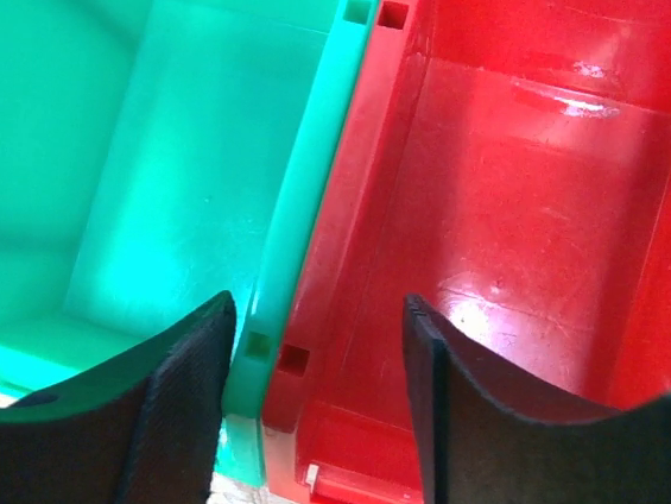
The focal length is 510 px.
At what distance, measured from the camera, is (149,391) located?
0.082 metres

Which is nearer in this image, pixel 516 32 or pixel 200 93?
pixel 516 32

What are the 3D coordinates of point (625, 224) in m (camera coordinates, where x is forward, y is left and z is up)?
(0.190, -0.109, 0.011)

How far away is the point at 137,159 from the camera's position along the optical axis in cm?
21.8

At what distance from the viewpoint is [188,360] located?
0.334 ft

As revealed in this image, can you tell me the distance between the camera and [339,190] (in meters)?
0.128

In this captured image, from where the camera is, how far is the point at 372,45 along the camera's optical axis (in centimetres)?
12.9

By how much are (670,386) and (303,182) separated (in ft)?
0.412

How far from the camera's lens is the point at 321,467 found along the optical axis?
0.527 ft

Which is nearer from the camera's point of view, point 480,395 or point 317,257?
point 480,395

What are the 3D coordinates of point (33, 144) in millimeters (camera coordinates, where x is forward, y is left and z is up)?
(183, 109, 39)

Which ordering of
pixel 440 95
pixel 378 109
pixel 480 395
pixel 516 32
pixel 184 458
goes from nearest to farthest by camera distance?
pixel 480 395 → pixel 184 458 → pixel 378 109 → pixel 516 32 → pixel 440 95

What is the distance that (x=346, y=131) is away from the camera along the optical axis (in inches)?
5.07

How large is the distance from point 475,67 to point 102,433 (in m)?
0.186

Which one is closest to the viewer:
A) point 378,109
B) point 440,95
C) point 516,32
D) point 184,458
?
point 184,458

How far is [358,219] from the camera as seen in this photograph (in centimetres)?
13.0

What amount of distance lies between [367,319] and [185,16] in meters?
0.150

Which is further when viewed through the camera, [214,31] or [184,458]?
[214,31]

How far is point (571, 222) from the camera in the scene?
0.634ft

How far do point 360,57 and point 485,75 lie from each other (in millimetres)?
90

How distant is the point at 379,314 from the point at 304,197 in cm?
8.5

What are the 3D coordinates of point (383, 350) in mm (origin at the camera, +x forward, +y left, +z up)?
(201, -19, -38)

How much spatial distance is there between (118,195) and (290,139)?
7.9 cm
